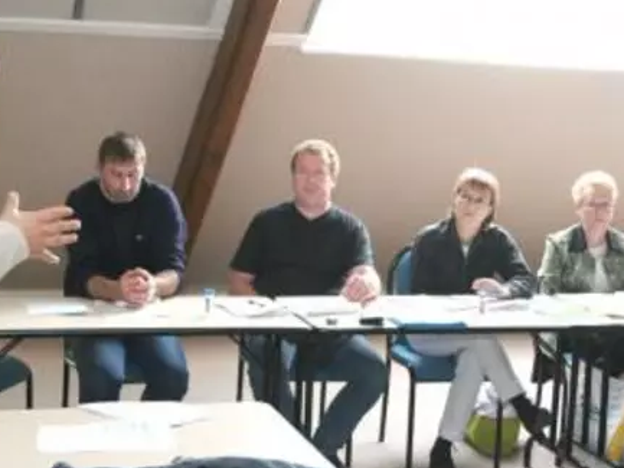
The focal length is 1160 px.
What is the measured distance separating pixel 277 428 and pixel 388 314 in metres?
1.44

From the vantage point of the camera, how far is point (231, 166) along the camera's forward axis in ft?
18.6

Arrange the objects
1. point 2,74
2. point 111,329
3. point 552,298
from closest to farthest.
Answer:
point 111,329, point 552,298, point 2,74

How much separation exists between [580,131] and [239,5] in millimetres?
2005

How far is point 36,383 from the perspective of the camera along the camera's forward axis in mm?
5125

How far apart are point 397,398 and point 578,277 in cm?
114

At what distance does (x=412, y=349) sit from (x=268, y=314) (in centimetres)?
67

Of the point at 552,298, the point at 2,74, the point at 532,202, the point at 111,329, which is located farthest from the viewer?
the point at 532,202

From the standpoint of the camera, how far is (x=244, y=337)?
3.78 metres

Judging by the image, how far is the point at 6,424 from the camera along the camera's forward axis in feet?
7.76

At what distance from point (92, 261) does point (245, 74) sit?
52.3 inches

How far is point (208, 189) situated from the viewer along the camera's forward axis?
545 cm

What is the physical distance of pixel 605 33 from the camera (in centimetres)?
565

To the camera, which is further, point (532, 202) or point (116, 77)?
point (532, 202)

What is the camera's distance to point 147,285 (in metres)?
3.78

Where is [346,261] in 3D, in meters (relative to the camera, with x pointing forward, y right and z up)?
(4.25, 0.13, -0.10)

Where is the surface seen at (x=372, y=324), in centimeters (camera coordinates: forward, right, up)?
(358, 19, -28)

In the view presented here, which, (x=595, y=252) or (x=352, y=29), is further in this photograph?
(x=352, y=29)

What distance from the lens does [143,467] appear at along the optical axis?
2.03 m

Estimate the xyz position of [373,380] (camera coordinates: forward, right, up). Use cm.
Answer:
(395, 21, -50)

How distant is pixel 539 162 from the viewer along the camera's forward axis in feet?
19.8

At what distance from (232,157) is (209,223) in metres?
0.47
